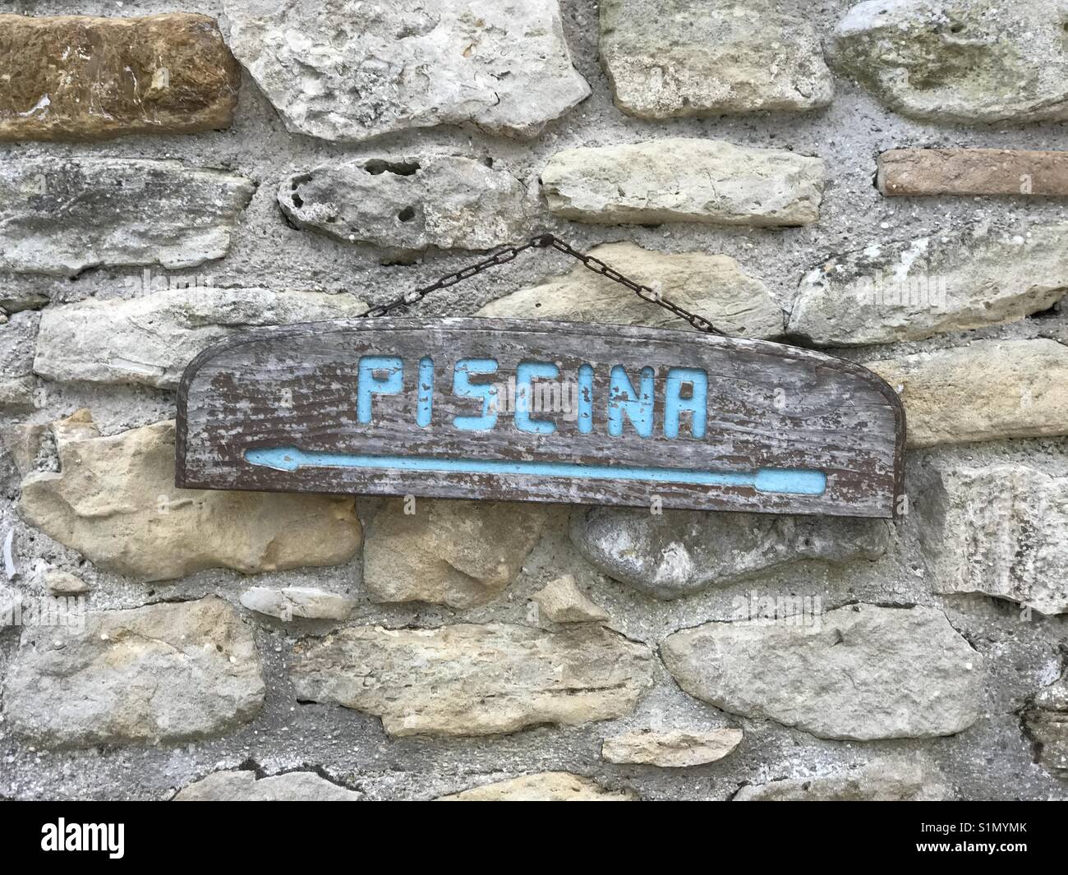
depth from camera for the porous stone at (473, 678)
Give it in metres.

It's roughly 1.023 m from the lens.

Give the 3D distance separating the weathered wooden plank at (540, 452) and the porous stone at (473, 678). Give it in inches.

About 8.1 in.

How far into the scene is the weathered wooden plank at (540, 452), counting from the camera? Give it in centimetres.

I'd say 96.8 cm.

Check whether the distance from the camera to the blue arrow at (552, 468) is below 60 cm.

No.

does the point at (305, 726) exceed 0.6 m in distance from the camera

Yes.

